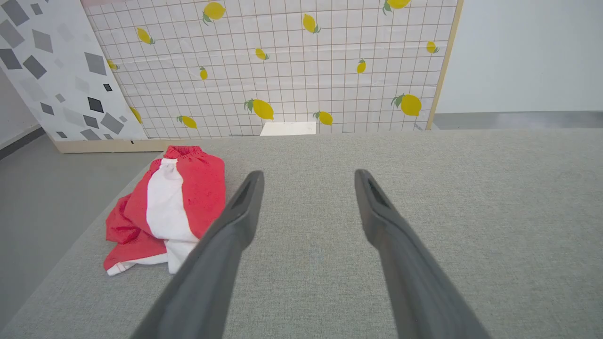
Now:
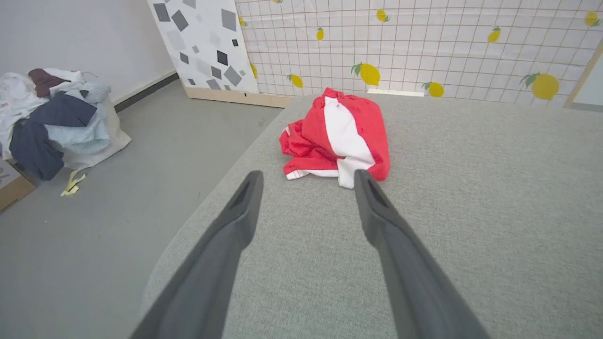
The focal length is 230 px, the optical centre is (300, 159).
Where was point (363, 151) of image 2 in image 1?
[184, 230]
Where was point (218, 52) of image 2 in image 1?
[89, 98]
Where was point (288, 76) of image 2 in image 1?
[178, 118]
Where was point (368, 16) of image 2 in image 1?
[248, 55]
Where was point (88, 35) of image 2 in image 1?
out of view
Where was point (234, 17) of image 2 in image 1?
[102, 61]
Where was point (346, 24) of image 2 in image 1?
[229, 63]
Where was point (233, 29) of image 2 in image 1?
[103, 73]
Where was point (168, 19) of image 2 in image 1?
[19, 66]
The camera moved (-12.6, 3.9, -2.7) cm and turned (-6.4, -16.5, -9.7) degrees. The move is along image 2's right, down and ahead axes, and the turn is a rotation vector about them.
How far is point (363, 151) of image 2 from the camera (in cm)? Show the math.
Same point in image 1: (184, 230)
Lens distortion: small
Without the rotation = (184, 230) rotated by (6.4, 16.5, 9.7) degrees = (253, 185)
Parallax in x = 253 - 363 = -110 px
Pixels from centre = 253 - 300 = -47 px
Depth = (focal length × move right - pixels from centre × move ahead) / parallax = (230 × (-12.6) - (-47) × (-2.7)) / (-110) = (-2898 - 126.9) / (-110) = -3024.9 / (-110) = 27.5 cm
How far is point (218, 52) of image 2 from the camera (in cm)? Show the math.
Same point in image 1: (89, 98)
Lens distortion: too large to triangulate
Estimated depth ≈ 115.6 cm
